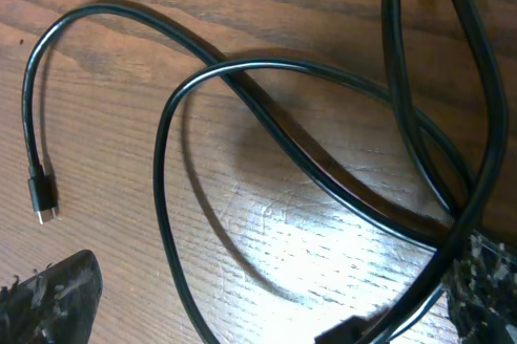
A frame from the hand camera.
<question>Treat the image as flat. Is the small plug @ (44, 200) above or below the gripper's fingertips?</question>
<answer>above</answer>
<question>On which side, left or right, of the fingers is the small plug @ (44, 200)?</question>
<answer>left</answer>
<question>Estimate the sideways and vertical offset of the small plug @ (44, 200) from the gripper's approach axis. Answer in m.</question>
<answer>0.117 to the left, 0.025 down</answer>
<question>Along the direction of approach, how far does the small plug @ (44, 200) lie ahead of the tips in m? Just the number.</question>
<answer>0.083</answer>
